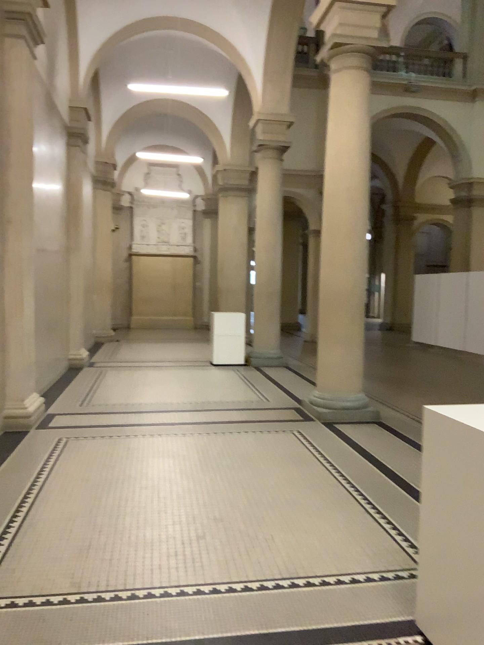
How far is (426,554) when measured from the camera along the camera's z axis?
2252 mm

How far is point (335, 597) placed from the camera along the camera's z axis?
260 centimetres

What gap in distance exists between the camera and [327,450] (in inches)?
191

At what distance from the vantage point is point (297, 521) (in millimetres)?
3422

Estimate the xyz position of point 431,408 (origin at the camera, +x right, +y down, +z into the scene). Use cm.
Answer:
(80, 37, 229)

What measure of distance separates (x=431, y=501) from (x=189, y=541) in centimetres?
150

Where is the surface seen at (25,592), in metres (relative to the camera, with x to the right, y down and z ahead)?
(-1.05, 1.31, 2.60)

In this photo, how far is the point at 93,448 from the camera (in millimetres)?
4789

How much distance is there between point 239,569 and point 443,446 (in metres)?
1.34

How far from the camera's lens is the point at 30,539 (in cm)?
313

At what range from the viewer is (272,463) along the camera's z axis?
452 cm

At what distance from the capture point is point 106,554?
296cm

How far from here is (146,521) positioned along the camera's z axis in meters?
3.38

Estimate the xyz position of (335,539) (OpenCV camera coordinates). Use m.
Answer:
(0.55, 1.29, 3.19)
